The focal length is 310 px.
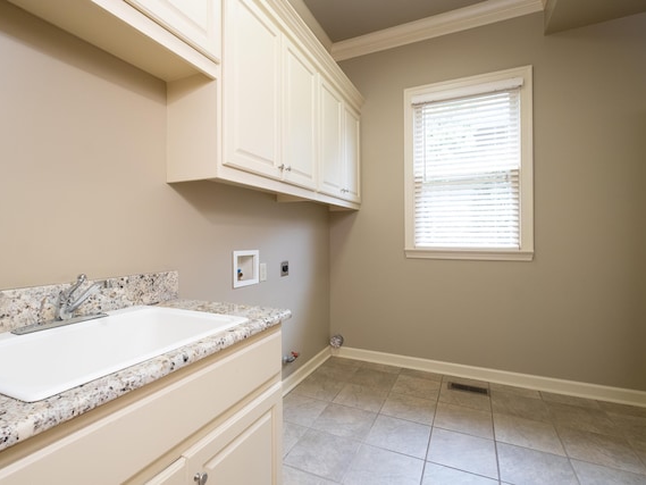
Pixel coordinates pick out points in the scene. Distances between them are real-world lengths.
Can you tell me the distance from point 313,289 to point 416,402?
3.65 feet

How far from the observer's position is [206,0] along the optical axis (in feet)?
3.82

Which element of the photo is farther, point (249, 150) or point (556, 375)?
point (556, 375)

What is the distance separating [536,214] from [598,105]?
80 cm

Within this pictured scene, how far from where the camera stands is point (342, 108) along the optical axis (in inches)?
95.1

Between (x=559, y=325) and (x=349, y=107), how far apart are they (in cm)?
225

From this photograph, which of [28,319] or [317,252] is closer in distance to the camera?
[28,319]

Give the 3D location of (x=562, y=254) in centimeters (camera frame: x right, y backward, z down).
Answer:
(169, -227, 9)

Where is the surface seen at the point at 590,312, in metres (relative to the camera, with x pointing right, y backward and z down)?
(1.84, -2.21, 0.48)

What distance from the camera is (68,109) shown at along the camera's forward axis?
1.02m

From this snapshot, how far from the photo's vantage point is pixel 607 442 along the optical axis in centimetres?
173

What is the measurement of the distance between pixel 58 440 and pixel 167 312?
65cm

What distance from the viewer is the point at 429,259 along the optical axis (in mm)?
2615

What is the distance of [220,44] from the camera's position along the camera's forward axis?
1241mm

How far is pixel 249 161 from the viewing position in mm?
1380

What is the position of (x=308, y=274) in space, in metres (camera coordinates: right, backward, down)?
(-0.12, -2.57, 0.26)

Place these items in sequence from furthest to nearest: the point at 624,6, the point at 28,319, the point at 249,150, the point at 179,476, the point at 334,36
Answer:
the point at 334,36 → the point at 624,6 → the point at 249,150 → the point at 28,319 → the point at 179,476

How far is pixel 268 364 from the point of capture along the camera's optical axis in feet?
3.54

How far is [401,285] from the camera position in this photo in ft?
8.89

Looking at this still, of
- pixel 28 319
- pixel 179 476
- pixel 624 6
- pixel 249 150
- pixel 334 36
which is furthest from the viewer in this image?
pixel 334 36

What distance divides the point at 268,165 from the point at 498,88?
1.94 metres

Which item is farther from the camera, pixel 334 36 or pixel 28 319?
pixel 334 36

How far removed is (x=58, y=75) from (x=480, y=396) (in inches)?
111
